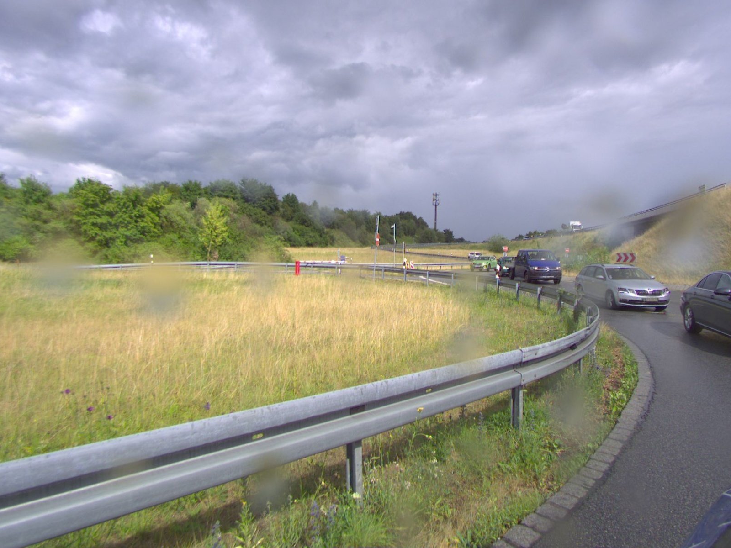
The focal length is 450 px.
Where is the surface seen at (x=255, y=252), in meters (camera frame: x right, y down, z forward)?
(-12.71, -2.38, 52.94)

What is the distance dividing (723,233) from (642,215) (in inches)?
1663

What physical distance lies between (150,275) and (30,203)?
28518mm

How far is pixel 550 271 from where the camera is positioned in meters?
24.9

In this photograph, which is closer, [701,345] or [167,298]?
[701,345]

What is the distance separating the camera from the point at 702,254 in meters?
25.3

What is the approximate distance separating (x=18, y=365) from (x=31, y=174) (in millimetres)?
52703

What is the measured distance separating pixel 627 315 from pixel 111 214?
51199mm

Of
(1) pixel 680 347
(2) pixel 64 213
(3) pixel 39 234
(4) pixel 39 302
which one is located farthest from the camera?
(2) pixel 64 213

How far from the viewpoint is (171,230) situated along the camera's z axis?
168 ft

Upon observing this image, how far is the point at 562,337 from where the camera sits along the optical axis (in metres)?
9.26

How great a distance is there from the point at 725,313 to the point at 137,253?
49349 millimetres

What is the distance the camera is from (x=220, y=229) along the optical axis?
4899 centimetres

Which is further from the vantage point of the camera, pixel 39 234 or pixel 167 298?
pixel 39 234

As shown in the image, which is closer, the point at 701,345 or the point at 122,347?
the point at 701,345

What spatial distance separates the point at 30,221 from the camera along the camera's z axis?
45.9 meters

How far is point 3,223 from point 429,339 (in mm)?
53400

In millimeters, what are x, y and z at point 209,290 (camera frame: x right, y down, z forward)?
(-8284, 821, 24333)

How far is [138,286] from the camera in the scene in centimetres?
2509

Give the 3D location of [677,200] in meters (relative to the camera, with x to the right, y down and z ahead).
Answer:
(34.98, -7.96, 50.16)

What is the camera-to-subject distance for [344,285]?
23844mm

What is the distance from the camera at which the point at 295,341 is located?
377 inches

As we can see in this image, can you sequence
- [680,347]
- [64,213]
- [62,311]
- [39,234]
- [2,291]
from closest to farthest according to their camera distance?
[680,347]
[62,311]
[2,291]
[39,234]
[64,213]
